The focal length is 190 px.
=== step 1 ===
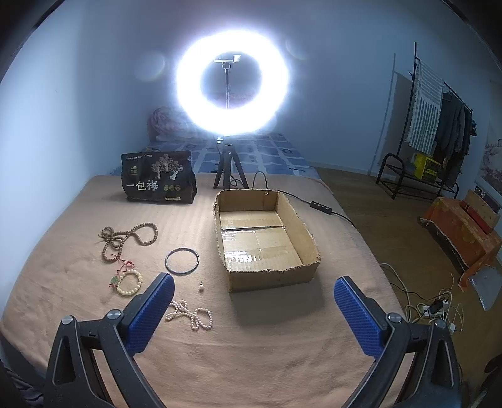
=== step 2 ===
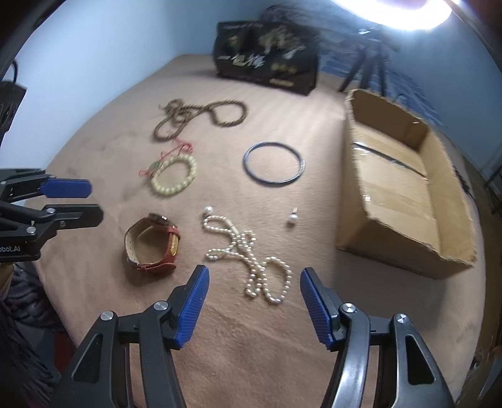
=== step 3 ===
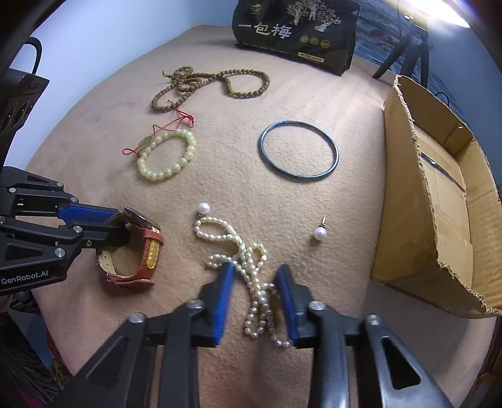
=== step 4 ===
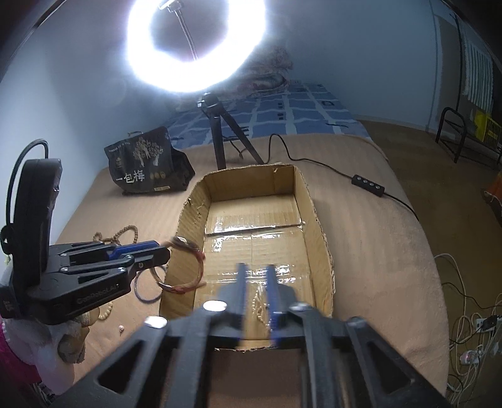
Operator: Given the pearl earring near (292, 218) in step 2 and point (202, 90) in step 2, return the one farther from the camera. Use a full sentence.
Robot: Depth comparison of the pearl earring near (292, 218) in step 2 and point (202, 90) in step 2: the farther is point (202, 90) in step 2.
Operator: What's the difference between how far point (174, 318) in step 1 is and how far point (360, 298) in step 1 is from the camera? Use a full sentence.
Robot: From the camera, point (174, 318) in step 1 is more distant than point (360, 298) in step 1 by 7.5 inches.
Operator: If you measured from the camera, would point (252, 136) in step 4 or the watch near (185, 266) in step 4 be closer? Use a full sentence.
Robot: Measured from the camera, the closer of point (252, 136) in step 4 and the watch near (185, 266) in step 4 is the watch near (185, 266) in step 4.
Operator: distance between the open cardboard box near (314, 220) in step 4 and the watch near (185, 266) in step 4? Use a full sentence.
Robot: The distance from the open cardboard box near (314, 220) in step 4 to the watch near (185, 266) in step 4 is 6.9 inches.
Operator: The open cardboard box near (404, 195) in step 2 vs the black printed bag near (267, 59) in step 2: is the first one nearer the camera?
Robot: yes
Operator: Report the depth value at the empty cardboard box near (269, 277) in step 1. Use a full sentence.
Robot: The depth of the empty cardboard box near (269, 277) in step 1 is 11.9 inches.
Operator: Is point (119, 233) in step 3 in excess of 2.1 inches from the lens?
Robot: yes
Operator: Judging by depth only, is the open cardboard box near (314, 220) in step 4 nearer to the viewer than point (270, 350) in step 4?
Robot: no
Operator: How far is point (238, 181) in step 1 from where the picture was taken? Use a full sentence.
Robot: The camera sees point (238, 181) in step 1 at a depth of 27.0 inches.
